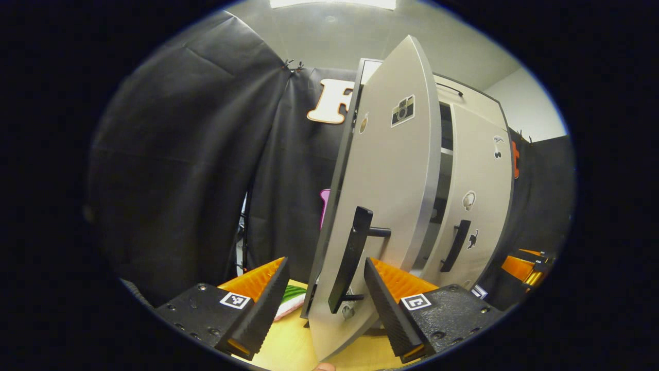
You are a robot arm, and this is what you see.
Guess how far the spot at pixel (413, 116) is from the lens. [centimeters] 12.9 cm
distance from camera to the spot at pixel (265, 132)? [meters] 0.655 m
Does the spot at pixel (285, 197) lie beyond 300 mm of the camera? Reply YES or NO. YES
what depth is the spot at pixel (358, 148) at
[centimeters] 29.1 cm
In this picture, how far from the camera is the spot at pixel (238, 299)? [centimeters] 5.6 cm
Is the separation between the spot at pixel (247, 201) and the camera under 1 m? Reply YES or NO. YES
